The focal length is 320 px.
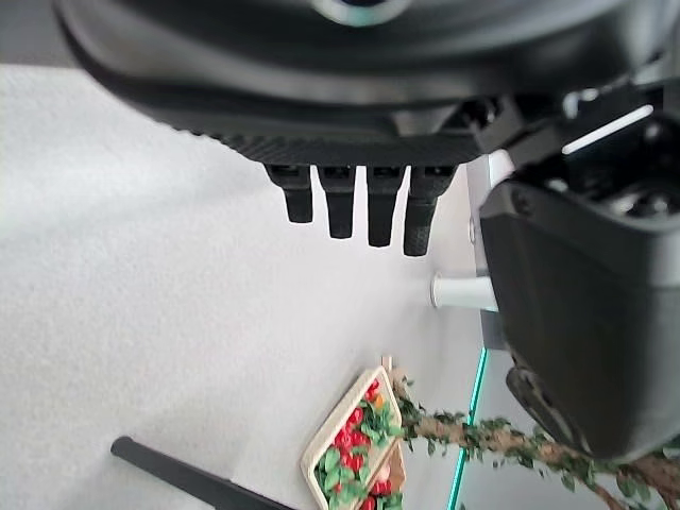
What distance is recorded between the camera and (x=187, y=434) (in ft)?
2.134

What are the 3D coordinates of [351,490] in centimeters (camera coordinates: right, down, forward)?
(-2.2, 69.2, 99.6)

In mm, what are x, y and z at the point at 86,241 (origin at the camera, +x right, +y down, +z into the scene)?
(-437, -39, 517)

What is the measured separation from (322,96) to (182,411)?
0.755 m

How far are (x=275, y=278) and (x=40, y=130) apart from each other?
0.536 m

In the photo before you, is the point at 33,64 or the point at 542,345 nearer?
the point at 542,345

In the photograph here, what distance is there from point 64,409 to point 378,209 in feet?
2.024

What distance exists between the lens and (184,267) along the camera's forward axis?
66.1 cm

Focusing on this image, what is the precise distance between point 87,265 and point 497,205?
0.646m

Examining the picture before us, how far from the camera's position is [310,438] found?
3.222ft

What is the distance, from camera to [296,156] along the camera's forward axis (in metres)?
0.078

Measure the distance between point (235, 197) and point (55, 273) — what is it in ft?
1.242

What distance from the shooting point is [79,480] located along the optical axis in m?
0.491

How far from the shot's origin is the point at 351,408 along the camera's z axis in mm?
1026

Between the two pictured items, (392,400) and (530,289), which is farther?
(392,400)

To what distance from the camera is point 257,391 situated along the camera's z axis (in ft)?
2.675

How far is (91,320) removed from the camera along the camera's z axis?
51.9cm

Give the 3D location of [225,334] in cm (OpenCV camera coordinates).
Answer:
(-30.5, 15.7, 74.1)

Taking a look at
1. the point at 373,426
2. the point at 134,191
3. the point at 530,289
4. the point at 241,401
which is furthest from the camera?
the point at 373,426

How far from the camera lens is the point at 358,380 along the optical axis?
1155 mm

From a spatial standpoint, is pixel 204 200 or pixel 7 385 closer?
pixel 7 385

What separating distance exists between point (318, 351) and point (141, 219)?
0.629m

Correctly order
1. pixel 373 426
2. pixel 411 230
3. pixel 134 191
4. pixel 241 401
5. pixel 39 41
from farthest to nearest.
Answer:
pixel 373 426
pixel 241 401
pixel 134 191
pixel 39 41
pixel 411 230
